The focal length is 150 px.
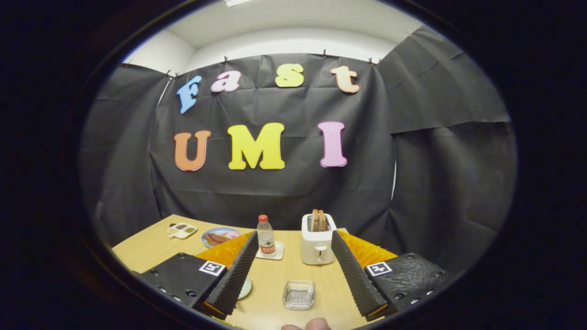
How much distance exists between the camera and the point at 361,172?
78.7 cm

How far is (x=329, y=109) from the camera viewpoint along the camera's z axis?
775 mm

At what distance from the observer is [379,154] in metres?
0.762

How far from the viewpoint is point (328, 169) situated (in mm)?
784

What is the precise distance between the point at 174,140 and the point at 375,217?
1.479m

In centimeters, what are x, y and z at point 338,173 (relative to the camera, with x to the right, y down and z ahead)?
(22.3, 3.7, 78.9)

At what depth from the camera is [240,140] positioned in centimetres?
77.0

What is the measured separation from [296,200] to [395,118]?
0.815 m

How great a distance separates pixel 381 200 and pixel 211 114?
1213 millimetres

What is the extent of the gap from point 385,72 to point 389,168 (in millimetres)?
772

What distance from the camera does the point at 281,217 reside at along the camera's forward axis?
0.799 meters

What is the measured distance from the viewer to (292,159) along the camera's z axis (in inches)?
30.72

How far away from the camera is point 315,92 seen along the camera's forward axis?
76.8 cm

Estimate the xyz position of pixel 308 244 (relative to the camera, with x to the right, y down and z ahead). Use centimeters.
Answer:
(3.4, 27.7, 40.1)

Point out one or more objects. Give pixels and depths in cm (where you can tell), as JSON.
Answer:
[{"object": "wooden table", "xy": [146, 247]}, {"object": "bottle", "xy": [265, 235], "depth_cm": 43.8}]
